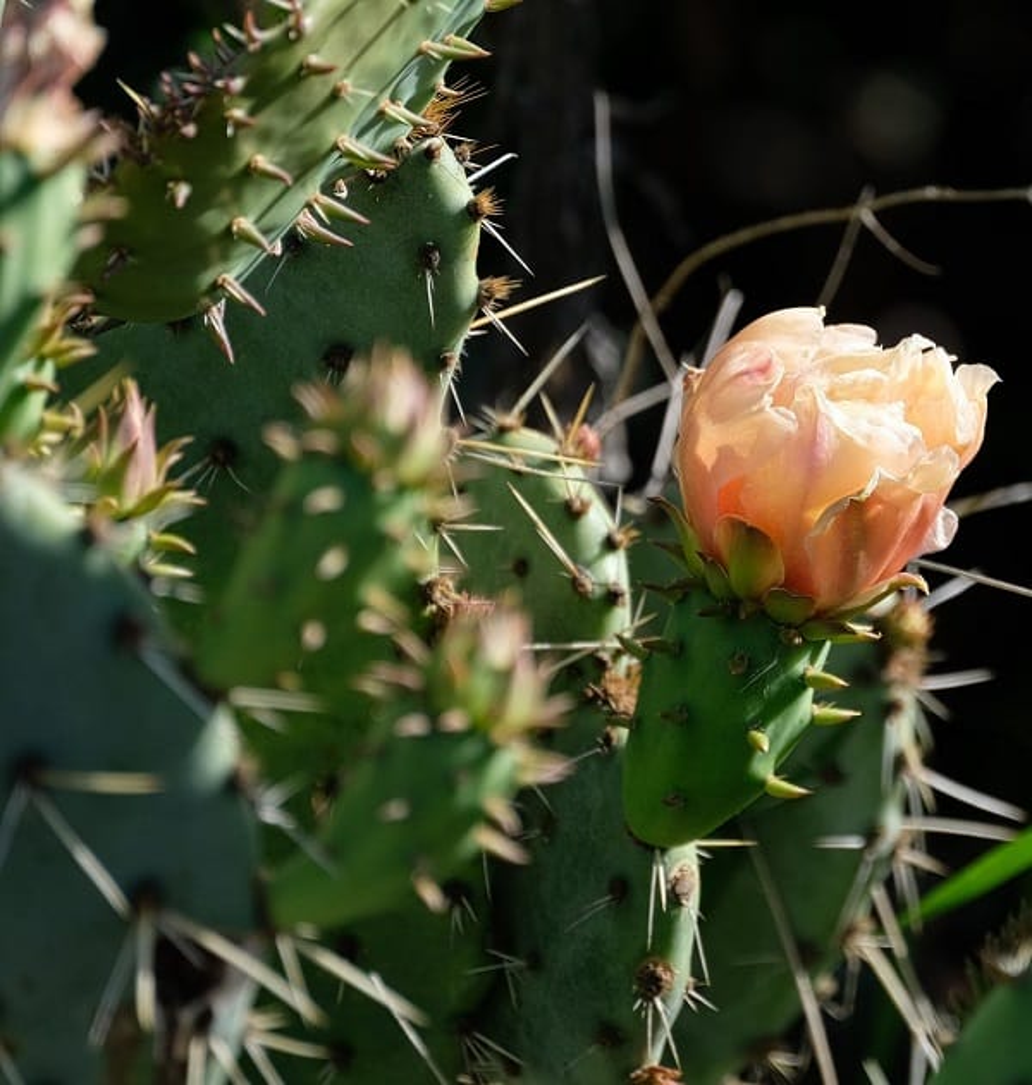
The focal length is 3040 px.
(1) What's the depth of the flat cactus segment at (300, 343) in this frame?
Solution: About 580 mm.
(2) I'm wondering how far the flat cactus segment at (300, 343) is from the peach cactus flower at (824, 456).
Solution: About 122 mm.
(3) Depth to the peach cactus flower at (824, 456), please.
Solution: About 504 mm.
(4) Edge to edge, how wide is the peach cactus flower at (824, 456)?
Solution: About 57 mm.
